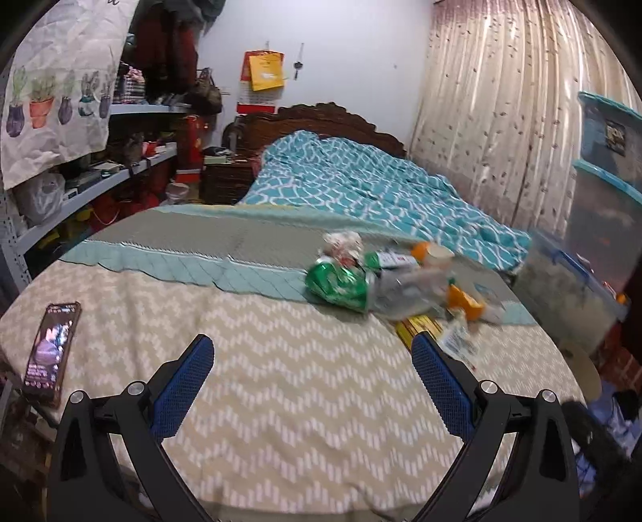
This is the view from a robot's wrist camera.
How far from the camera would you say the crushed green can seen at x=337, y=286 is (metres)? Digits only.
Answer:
0.365
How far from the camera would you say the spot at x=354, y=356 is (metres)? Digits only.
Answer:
0.288
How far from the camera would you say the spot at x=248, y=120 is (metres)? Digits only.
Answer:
1.955
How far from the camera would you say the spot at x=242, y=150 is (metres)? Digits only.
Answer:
2.054
